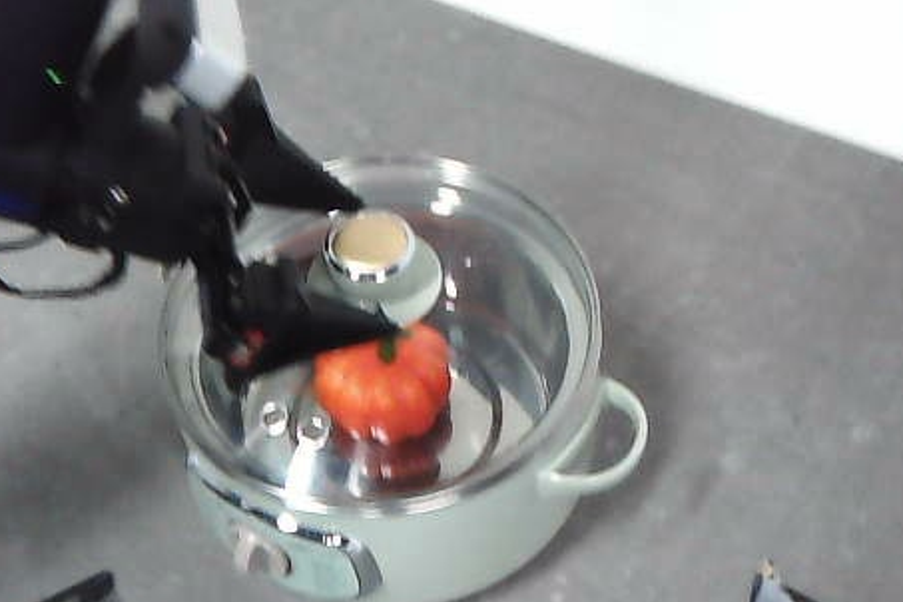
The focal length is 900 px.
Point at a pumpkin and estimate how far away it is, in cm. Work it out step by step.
Position in the image: (385, 385)
Opposite edges: (325, 410), (451, 371)
Span in pixels = √((451 - 325)² + (410 - 371)²) = 132 px
True span ≈ 7.7 cm
Depth = focal length × true span / span in pixels = 900 × 7.7 / 132 = 52.5 cm
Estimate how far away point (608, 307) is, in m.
0.664
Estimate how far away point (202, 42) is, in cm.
34.0
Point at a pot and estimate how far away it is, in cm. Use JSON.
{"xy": [443, 549], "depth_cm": 46.0}
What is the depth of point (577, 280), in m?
0.505
